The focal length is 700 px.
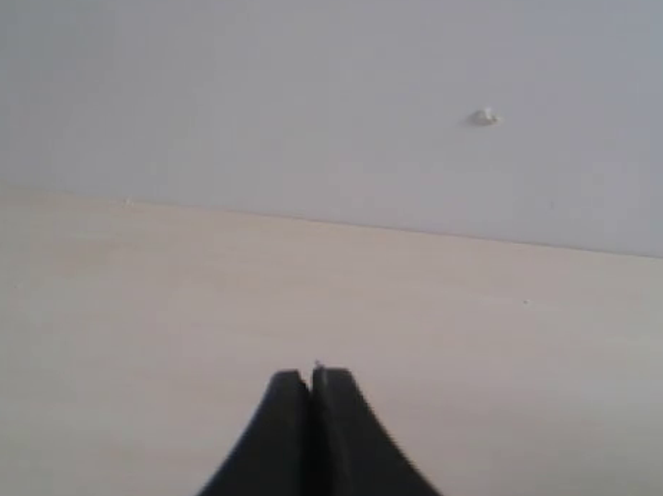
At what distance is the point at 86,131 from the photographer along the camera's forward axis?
0.683 metres

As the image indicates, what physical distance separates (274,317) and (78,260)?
18.7 cm

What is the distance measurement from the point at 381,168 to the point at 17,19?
361 millimetres

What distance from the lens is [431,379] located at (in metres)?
0.509

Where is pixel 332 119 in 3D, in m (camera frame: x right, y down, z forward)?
(0.001, -0.122, 0.667)

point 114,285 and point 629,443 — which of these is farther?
point 114,285

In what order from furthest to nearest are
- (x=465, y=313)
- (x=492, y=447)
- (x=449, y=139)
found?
(x=449, y=139)
(x=465, y=313)
(x=492, y=447)

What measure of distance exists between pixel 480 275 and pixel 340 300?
0.475ft

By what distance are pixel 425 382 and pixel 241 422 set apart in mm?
136

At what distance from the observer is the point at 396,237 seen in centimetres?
71.4

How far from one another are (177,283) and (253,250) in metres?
0.092

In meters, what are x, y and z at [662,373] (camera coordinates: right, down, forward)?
(0.247, 0.094, 0.547)

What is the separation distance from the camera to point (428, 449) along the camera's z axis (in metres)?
0.444

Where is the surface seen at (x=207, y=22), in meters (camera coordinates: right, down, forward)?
(-0.110, -0.201, 0.622)

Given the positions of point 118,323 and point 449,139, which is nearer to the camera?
point 118,323

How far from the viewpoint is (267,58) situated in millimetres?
637

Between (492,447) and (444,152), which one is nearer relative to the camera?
(492,447)

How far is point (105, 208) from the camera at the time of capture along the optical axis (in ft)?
2.321

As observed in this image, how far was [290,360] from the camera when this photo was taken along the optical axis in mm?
512

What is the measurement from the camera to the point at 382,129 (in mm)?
670

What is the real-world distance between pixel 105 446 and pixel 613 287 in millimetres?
469

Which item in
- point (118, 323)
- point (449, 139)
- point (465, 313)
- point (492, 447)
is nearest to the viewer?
point (492, 447)

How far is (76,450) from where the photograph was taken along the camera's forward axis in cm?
41.3
